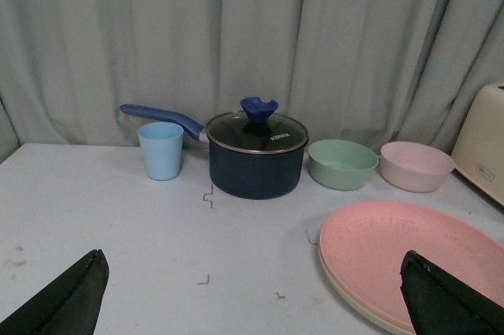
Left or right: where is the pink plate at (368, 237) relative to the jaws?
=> right
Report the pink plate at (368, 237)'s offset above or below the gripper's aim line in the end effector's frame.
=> 0.251 m down
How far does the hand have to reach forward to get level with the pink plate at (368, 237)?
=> 0.311 m
